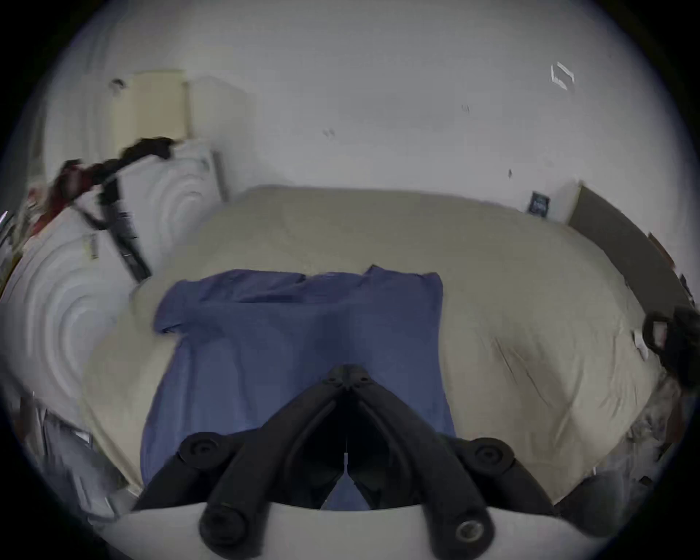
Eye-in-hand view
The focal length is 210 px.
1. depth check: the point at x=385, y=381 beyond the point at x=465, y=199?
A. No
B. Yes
A. No
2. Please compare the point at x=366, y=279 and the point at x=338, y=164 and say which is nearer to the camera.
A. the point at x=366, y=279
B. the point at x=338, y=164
A. the point at x=366, y=279
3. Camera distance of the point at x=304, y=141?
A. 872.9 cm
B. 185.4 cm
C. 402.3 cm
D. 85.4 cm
D. 85.4 cm
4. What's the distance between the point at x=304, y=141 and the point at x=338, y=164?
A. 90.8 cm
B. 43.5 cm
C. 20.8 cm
C. 20.8 cm
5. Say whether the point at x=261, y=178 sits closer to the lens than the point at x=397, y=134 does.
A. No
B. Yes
A. No
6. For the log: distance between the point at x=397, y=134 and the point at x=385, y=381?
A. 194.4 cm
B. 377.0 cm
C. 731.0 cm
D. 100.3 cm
D. 100.3 cm
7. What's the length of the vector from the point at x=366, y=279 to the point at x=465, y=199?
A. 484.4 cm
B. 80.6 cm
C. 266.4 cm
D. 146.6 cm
B. 80.6 cm
